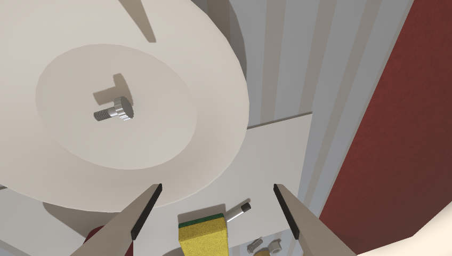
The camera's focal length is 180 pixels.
Query: L/R offset to the bolt at pixel <253, 246> from the tips in cm?
Result: Right: 6.6 centimetres
Query: To have my jaws aim straight at the point at <41, 143>, which way in my camera view: up or down?
Result: Up
Query: Which direction and how far sideways to align the fingertips with the bolt at pixel <119, 109> in cm?
Result: Left: 7.6 centimetres
Query: Does the nut at pixel <274, 247> lie on the left-hand or right-hand side of the gripper?
Result: Right
Query: is the plate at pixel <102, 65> more right than the gripper fingers
Result: No
Query: How far is the sponge from the tool's pointing line, up or down, in the wrist camera image in cm?
Result: Down: 15.7 centimetres
Query: Quick sanity check: is the battery closer than 10 centimetres to the end effector tips?
Result: No
